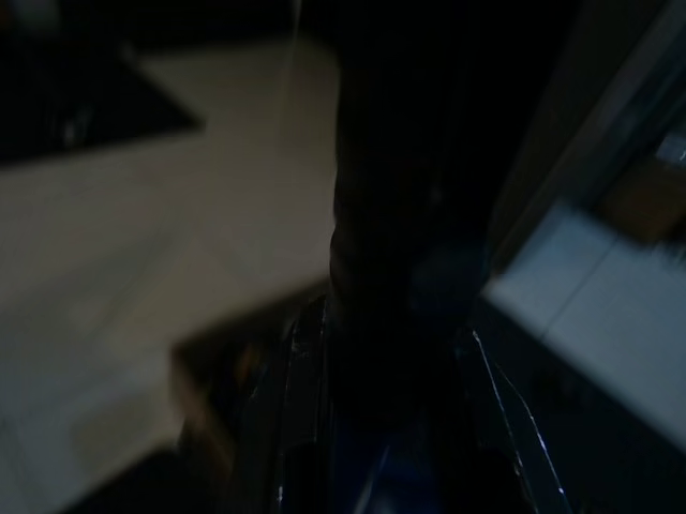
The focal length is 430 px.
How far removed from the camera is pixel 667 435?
0.846 metres

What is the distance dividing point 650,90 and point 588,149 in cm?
19.2

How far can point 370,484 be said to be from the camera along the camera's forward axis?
0.079m

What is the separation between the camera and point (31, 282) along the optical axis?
31.87 inches

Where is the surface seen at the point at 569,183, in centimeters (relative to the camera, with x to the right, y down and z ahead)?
(53.1, -17.7, 97.6)

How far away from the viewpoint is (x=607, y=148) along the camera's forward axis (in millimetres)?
1005

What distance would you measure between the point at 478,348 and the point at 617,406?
39.55 inches

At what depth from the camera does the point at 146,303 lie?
82.0 centimetres

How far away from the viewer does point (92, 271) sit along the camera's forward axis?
848 millimetres

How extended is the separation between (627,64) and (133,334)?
1109 mm

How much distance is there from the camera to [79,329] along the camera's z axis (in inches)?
30.09

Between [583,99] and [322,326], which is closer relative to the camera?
[322,326]

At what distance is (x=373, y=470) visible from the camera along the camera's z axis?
0.257ft

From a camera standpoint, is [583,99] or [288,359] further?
[583,99]

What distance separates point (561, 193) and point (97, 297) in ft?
3.405

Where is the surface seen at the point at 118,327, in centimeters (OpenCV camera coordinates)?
(-41.4, 12.6, 77.5)

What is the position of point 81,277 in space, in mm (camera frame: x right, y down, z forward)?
(-519, 37, 833)

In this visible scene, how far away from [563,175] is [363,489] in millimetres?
1063

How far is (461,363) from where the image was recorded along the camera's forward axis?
0.233 ft
